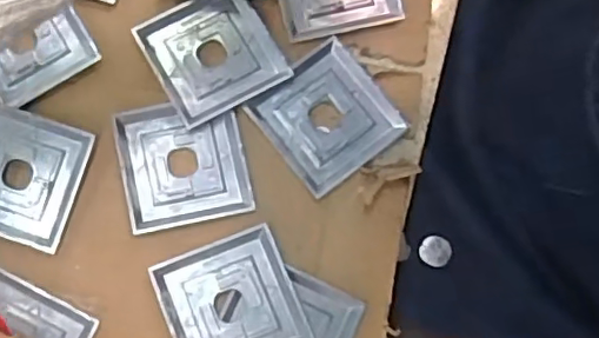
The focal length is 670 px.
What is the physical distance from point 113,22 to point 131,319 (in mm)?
218

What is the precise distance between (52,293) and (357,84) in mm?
271

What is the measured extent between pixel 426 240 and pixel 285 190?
129mm

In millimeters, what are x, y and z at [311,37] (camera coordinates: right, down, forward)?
(7, -99, 510)

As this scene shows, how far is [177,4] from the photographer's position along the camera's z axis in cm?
49.3

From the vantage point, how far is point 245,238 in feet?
1.554

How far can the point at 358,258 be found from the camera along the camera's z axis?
494 mm

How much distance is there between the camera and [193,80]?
48.6cm

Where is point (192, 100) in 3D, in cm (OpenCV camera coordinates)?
(-7.9, -5.0, 48.4)

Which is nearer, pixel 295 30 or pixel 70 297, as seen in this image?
pixel 70 297

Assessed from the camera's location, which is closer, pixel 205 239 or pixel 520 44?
pixel 205 239

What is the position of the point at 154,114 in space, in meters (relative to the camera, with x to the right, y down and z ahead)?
(-0.107, -0.040, 0.481)

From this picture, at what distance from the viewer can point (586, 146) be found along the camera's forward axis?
518 mm

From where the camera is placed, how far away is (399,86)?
0.521m

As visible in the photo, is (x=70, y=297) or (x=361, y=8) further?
(x=361, y=8)

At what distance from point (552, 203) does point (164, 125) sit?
284 millimetres

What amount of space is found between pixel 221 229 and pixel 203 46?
13.6 cm

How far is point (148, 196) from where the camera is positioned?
476 millimetres

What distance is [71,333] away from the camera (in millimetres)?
449

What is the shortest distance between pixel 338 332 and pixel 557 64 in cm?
25.8

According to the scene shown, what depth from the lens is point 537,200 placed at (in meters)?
0.520
